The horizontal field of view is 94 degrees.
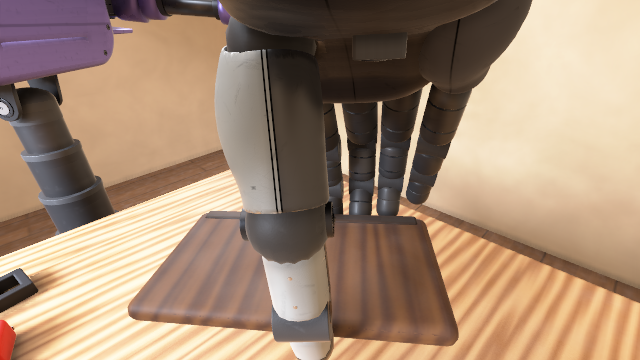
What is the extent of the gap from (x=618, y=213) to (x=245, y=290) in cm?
171.1

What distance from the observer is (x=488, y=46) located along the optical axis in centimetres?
11.7

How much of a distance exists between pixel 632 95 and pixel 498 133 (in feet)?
1.577

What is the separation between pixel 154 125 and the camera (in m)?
2.591

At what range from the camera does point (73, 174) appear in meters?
0.820

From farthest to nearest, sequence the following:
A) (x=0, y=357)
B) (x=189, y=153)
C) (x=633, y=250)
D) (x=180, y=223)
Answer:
(x=189, y=153), (x=633, y=250), (x=180, y=223), (x=0, y=357)

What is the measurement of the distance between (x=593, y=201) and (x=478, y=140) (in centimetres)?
55.1

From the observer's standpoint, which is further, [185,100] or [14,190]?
[185,100]

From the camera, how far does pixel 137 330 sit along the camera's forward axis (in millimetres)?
397

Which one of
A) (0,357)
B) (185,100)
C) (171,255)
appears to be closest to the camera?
(171,255)

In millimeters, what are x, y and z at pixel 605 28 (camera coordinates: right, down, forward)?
(1067, -566, 1116)

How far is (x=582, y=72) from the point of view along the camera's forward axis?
47.47 inches

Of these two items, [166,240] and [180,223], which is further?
[180,223]

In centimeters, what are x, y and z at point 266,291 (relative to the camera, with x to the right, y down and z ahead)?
(-4.0, 8.4, 22.6)

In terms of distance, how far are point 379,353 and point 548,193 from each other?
151.7 centimetres

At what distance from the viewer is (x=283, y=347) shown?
36.5 centimetres

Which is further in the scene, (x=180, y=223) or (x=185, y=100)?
(x=185, y=100)

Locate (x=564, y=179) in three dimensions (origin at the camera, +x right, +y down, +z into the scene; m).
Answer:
(1.131, -0.002, 1.382)

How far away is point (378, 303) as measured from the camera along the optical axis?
211mm

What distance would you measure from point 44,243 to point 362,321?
67.3 centimetres

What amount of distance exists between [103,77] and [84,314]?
7.979 feet

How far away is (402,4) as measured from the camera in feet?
0.262

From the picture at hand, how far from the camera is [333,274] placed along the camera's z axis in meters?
0.237
